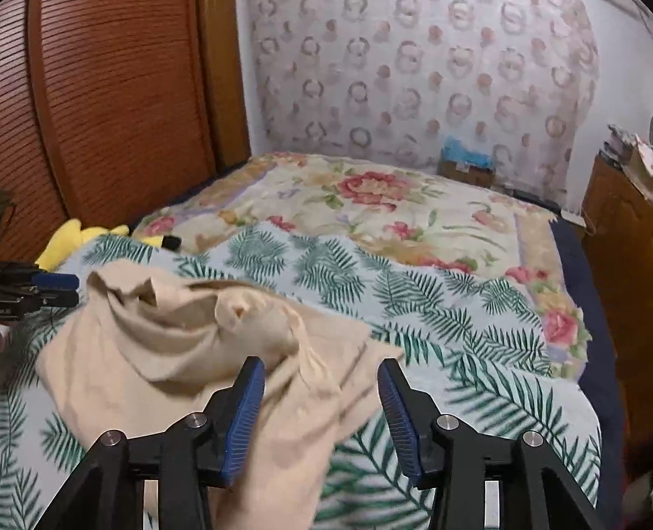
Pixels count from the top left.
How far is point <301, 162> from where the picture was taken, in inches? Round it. 50 in
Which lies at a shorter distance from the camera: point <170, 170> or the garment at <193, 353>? the garment at <193, 353>
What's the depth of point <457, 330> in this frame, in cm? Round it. 48 cm
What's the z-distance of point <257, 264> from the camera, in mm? 690 mm
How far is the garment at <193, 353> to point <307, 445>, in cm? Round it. 9 cm
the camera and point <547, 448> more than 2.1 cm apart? yes
